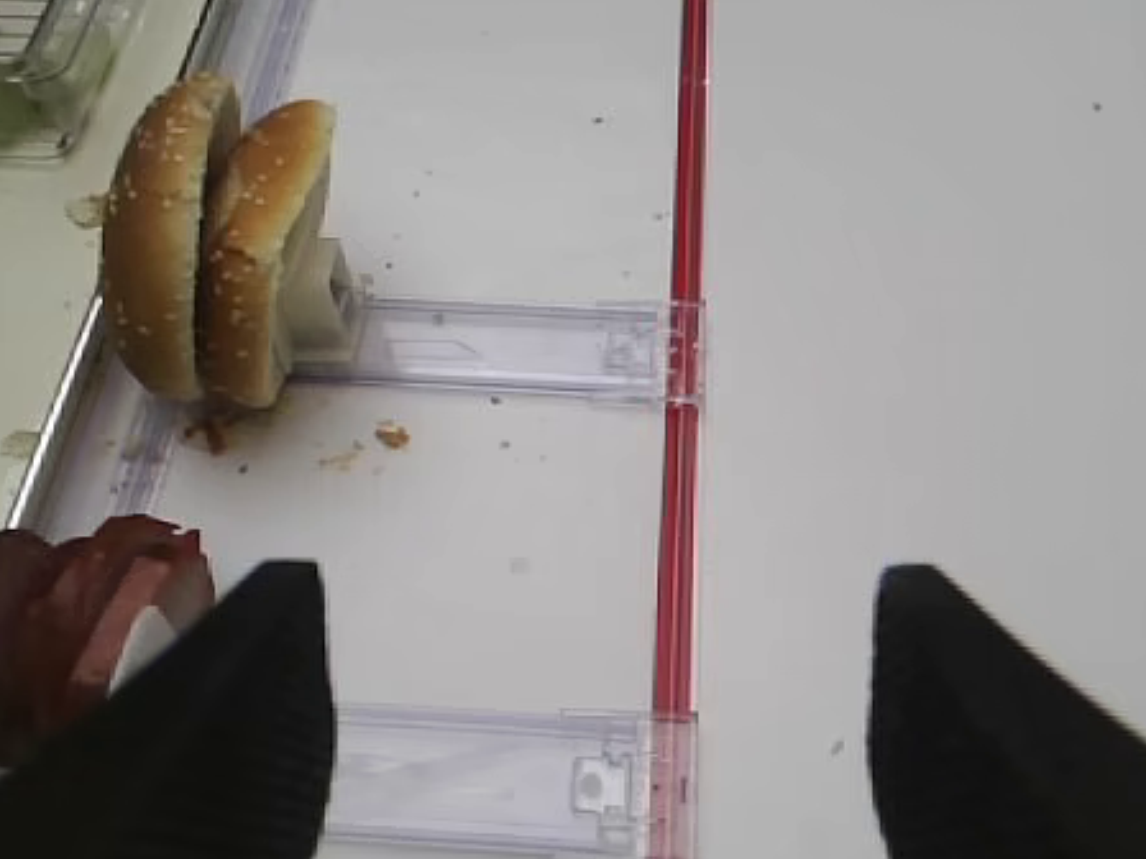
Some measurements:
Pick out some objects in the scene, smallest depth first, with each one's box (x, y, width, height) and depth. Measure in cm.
- sesame burger bun: [102, 74, 138, 327], 32.7 cm
- sesame burger bun: [200, 100, 135, 309], 33.3 cm

